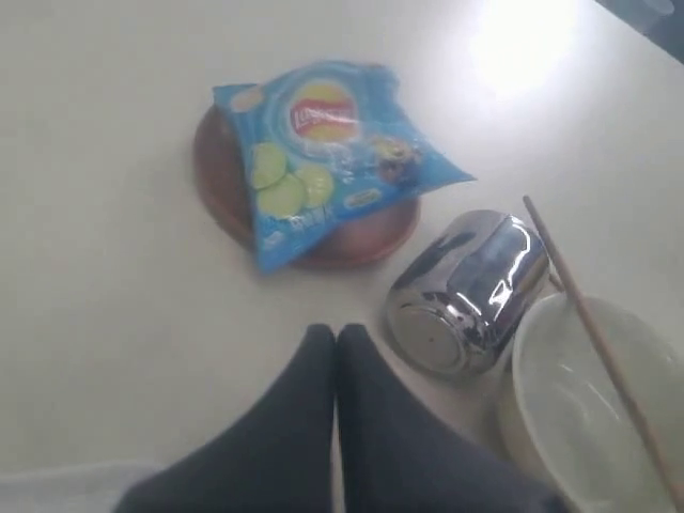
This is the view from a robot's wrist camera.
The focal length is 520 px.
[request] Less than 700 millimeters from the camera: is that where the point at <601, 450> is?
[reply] Yes
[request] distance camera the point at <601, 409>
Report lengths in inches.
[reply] About 12.4 inches from the camera.
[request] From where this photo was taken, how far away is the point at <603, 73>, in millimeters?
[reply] Approximately 611 millimeters.
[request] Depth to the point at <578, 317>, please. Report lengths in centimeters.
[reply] Close to 30.7 centimeters.
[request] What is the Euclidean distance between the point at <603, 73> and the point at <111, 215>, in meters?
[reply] approx 0.560 meters
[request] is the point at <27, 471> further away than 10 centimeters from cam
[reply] Yes
